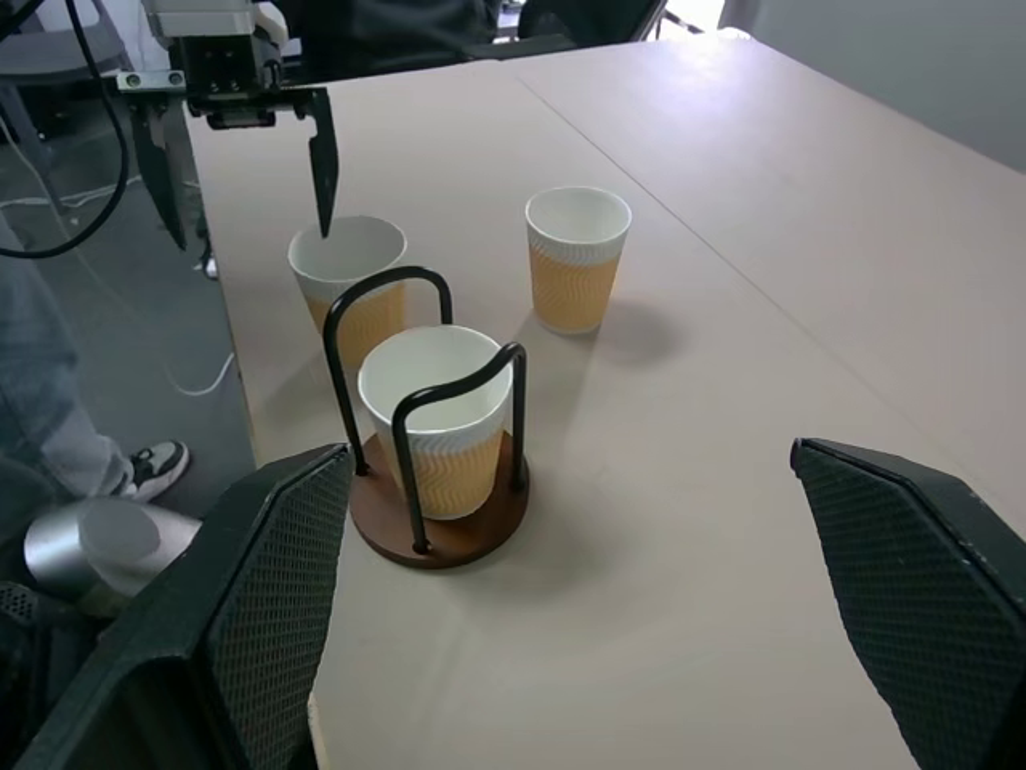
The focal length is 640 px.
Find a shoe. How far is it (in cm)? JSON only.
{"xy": [157, 466], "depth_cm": 134.0}
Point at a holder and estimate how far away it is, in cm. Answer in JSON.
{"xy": [387, 520], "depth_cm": 34.6}
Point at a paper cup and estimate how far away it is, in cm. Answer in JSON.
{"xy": [454, 433], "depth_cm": 28.1}
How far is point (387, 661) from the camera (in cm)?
30.2
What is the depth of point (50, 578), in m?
0.442
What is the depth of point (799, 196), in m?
0.612
